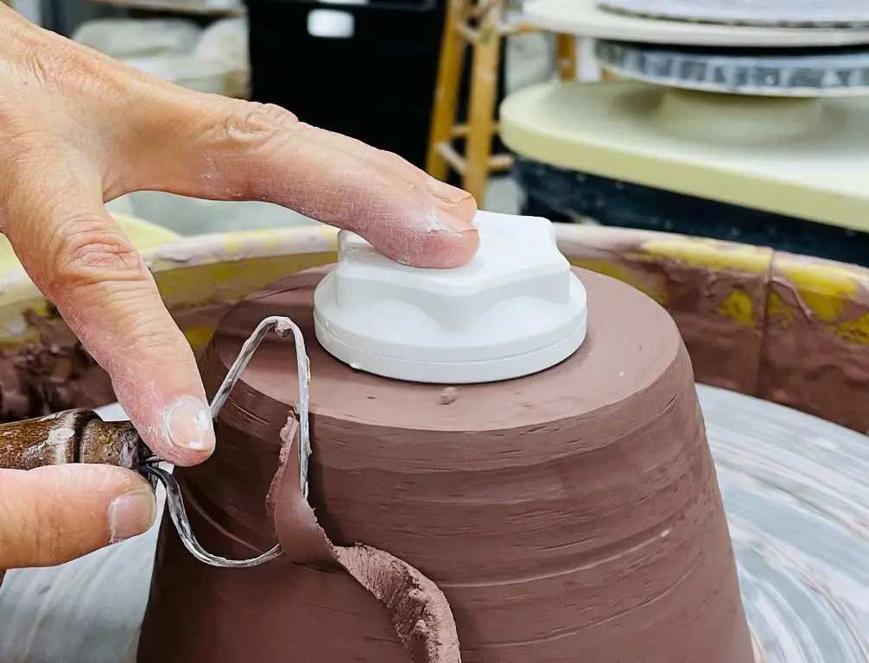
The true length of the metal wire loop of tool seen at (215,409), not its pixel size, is 57 mm.
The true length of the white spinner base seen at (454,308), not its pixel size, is 61 mm.
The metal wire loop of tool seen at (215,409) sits 330 mm from the camera.
